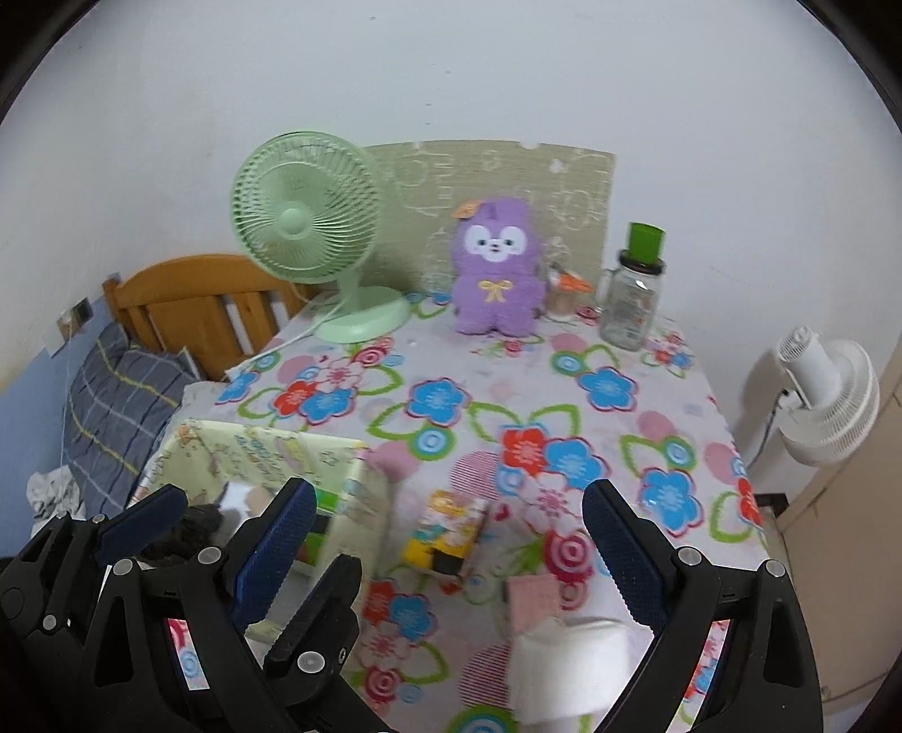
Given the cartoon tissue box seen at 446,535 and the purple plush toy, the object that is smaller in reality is the cartoon tissue box.
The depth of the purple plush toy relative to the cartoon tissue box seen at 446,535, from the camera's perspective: farther.
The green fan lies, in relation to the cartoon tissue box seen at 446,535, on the left side of it in the image.
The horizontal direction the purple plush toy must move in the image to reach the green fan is left.
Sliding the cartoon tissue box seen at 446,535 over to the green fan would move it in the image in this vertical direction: up.
